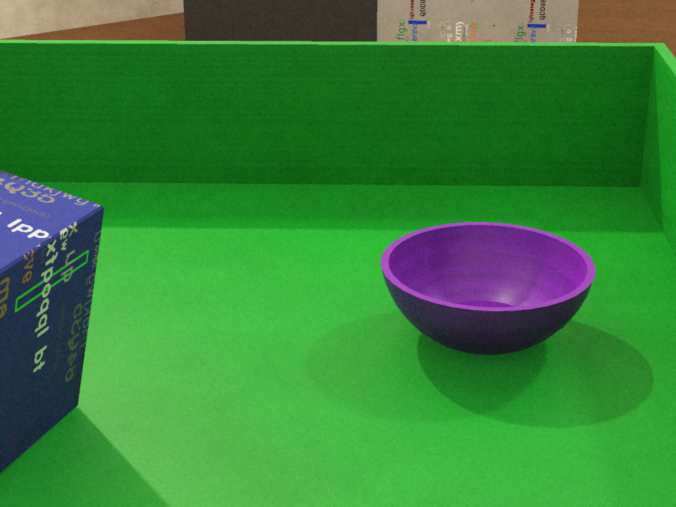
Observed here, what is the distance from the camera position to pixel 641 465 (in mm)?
418

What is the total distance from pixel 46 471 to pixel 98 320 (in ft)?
0.35

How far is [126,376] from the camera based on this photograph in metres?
0.47

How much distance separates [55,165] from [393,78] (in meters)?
0.18

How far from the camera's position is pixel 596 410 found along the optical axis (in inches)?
17.66

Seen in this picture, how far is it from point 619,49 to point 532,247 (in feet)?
0.48

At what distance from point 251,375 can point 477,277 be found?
0.11 metres

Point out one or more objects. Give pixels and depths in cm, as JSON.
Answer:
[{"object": "bowl", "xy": [486, 281], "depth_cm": 52.3}]

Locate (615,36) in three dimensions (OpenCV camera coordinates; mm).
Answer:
(774, -605, 3589)

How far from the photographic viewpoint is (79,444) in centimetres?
43.0

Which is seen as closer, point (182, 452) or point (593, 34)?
point (182, 452)

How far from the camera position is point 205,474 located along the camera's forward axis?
16.27 inches

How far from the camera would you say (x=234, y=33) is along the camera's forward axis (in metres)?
3.25

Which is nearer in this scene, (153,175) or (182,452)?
(182,452)

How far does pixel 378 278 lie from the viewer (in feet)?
1.80

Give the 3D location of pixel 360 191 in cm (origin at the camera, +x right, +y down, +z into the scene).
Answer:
(1.1, -3.1, 64.1)

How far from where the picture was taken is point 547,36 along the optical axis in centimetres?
215.0

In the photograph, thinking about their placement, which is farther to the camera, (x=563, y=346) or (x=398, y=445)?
(x=563, y=346)
